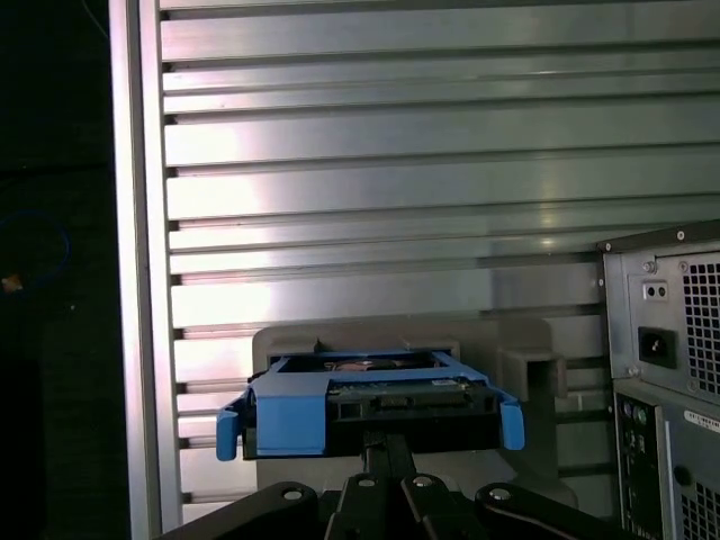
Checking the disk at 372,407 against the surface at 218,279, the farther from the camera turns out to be the surface at 218,279.
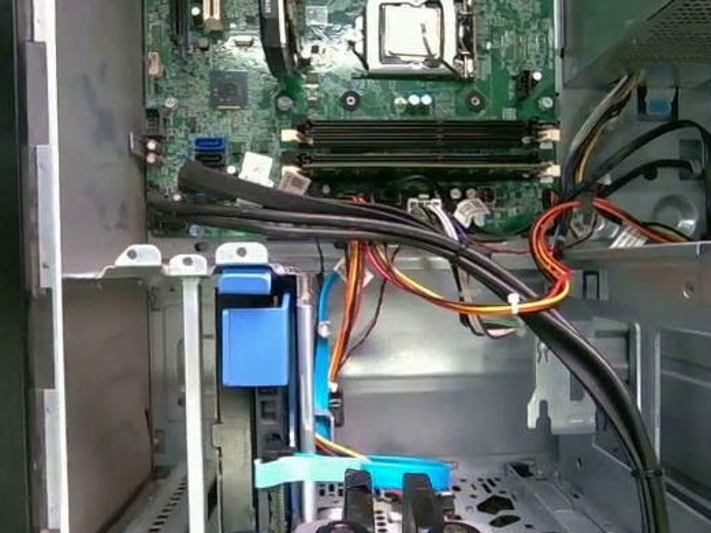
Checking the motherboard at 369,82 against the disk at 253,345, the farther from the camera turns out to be the motherboard.
